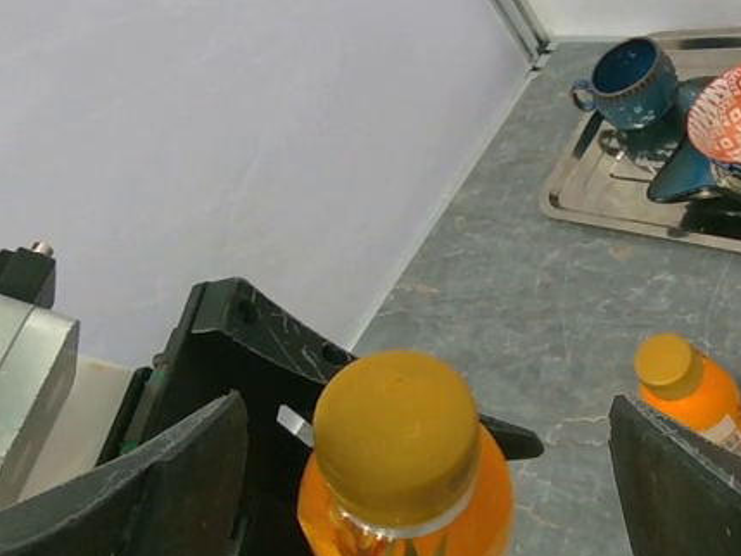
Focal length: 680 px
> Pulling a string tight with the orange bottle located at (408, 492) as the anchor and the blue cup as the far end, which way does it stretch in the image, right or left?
Right.
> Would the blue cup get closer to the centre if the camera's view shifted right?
Yes.
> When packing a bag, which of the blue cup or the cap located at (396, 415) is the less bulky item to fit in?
The cap.
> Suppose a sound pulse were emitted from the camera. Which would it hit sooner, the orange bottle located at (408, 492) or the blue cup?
The orange bottle.
